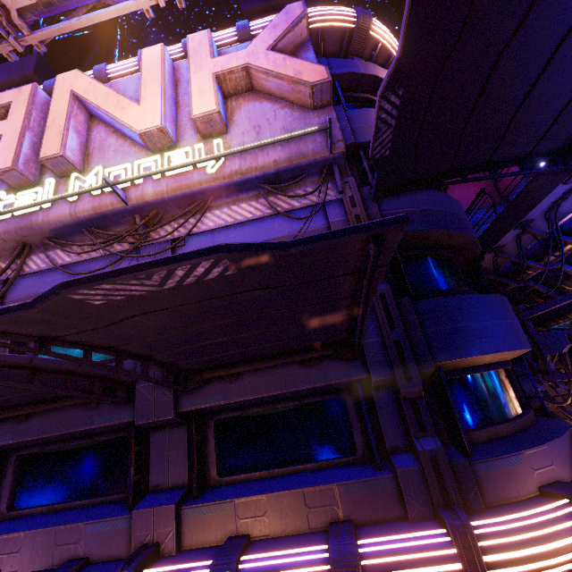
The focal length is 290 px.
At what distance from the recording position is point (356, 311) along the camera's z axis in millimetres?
3967

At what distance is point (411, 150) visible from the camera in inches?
222

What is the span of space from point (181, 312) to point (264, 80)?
679 cm

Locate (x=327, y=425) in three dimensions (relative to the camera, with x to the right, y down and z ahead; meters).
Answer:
(0.90, 3.02, 6.18)

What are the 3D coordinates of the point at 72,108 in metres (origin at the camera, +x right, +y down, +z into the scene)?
(-5.78, -4.81, 7.75)

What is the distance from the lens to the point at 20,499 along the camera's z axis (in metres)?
6.66

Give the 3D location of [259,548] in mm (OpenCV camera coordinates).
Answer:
(-438, 4360, 4754)

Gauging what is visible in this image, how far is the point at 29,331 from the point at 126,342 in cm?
119

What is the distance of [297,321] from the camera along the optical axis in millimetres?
4410

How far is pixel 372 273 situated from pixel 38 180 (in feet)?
31.4

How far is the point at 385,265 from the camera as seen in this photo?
2.97m

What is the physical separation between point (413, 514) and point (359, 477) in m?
0.95

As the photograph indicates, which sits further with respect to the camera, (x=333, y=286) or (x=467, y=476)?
(x=467, y=476)

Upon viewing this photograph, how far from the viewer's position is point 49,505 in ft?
20.9

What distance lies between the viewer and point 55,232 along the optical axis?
7.52 meters

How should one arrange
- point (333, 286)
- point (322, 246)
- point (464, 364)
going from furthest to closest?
1. point (464, 364)
2. point (333, 286)
3. point (322, 246)

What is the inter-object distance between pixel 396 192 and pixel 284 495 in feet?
21.8

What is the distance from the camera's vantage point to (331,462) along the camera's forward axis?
19.0 feet

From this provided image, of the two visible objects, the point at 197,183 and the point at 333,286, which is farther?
the point at 197,183

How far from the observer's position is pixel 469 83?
4.55 m

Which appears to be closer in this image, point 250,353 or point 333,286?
point 333,286

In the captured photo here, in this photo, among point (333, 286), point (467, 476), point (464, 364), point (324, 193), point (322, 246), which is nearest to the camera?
point (322, 246)

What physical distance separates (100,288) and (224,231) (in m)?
5.52
